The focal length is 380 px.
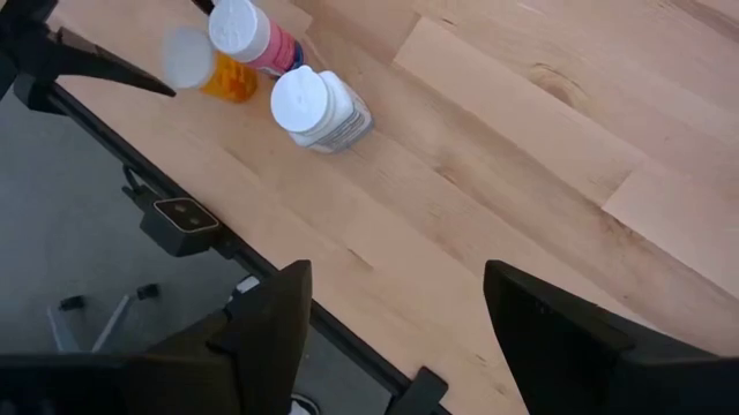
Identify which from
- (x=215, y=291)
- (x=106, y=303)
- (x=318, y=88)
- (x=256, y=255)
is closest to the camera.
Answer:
(x=318, y=88)

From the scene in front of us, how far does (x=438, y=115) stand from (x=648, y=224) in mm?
167

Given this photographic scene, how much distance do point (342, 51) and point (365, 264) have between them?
0.585 feet

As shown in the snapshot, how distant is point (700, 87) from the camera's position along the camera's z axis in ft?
0.808

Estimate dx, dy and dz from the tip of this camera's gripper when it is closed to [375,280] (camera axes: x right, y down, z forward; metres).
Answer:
(-0.003, 0.040, 0.204)

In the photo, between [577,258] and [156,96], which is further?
[156,96]

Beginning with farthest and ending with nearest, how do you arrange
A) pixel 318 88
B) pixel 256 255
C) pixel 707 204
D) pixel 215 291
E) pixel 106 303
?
pixel 106 303 > pixel 215 291 > pixel 256 255 > pixel 707 204 > pixel 318 88

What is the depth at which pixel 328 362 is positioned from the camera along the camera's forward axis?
120.3 cm

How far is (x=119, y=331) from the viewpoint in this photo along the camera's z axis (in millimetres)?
1430

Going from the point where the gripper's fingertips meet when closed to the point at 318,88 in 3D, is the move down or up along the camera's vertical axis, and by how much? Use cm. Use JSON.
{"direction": "up", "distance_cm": 9.3}

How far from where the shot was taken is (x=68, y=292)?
150.7 cm

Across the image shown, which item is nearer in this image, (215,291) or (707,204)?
(707,204)

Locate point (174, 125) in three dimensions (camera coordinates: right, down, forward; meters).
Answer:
(-0.185, -0.083, 0.359)

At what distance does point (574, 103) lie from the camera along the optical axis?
0.875ft

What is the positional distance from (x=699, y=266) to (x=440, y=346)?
0.615 feet

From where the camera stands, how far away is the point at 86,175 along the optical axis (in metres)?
1.440

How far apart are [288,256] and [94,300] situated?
1.553m

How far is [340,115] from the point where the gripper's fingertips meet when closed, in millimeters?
161

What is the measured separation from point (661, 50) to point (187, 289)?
144.2 centimetres

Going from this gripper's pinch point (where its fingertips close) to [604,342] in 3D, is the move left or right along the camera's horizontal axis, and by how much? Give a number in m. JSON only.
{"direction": "right", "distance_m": 0.029}

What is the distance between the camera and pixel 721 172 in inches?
9.68

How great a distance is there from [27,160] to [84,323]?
27.89 inches

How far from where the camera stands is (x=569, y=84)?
0.875 ft

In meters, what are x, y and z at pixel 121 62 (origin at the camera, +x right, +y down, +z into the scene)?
(-0.167, -0.101, 0.253)

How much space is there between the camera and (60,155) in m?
1.469

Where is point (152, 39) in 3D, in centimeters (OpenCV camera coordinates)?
(-20.7, -16.6, 35.9)
